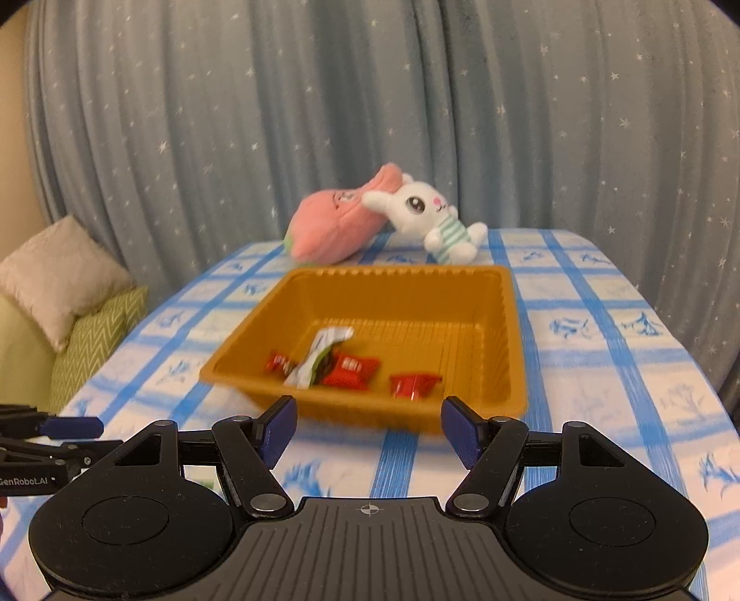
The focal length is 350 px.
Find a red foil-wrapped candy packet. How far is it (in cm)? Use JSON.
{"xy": [415, 387], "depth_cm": 29.3}
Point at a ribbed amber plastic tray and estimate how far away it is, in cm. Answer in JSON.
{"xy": [451, 322], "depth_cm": 39.7}
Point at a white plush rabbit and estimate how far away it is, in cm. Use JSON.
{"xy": [417, 209], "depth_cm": 48.3}
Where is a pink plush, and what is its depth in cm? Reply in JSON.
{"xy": [329, 226], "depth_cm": 53.8}
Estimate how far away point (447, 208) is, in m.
0.51
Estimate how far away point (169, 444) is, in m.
0.07
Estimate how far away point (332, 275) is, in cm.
42.0
